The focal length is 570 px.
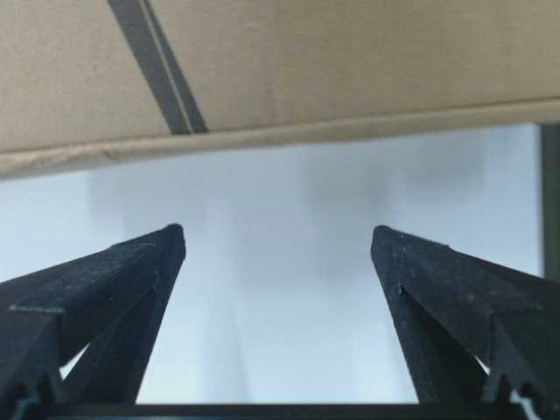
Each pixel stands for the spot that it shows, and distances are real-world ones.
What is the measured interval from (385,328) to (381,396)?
38 millimetres

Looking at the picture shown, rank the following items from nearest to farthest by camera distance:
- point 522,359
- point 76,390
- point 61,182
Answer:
point 522,359 < point 76,390 < point 61,182

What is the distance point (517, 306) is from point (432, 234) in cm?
21.8

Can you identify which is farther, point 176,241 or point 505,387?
point 176,241

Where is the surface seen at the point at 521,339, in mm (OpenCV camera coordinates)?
(35, 17, 80)

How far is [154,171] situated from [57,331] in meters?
0.19

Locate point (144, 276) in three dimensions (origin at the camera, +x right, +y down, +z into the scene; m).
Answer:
(-0.029, 0.013, 0.124)

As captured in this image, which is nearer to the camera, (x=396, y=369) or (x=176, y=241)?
(x=176, y=241)

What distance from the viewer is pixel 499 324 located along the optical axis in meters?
0.09

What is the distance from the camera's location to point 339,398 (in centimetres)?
30.2

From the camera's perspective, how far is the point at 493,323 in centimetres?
8.6

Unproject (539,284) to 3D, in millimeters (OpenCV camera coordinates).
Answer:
(47, 12, 101)

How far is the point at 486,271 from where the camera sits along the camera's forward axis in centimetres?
10.9

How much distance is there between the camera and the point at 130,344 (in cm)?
12.5

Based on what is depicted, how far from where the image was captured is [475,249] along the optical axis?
31.0cm

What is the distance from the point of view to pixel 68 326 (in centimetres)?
8.8

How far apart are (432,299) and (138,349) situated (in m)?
0.06

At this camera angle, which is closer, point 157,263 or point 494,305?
point 494,305

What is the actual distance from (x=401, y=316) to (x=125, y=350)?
6.3cm

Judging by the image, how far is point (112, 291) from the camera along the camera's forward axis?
10.5 centimetres

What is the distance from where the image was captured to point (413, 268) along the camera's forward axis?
12.2cm

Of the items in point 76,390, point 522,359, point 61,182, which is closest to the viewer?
point 522,359

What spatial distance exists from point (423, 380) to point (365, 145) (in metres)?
0.18
